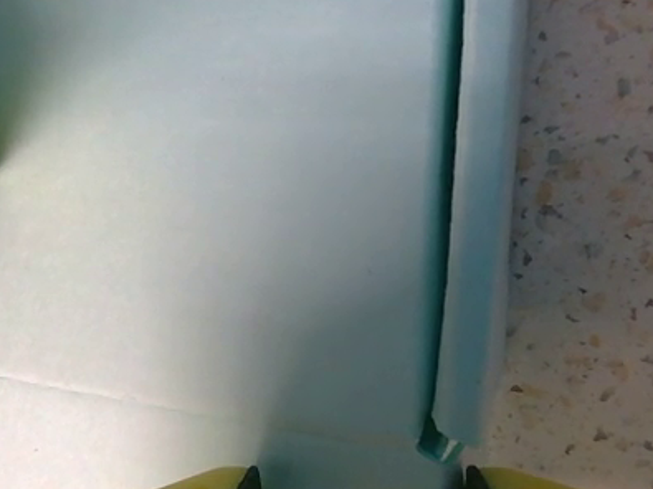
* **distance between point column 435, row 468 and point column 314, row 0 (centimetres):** 6.9
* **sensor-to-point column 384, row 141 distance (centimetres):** 9.0
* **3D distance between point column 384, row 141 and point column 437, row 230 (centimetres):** 1.4
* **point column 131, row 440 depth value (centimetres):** 10.8
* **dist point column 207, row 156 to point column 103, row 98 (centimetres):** 2.1
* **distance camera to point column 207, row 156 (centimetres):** 10.0
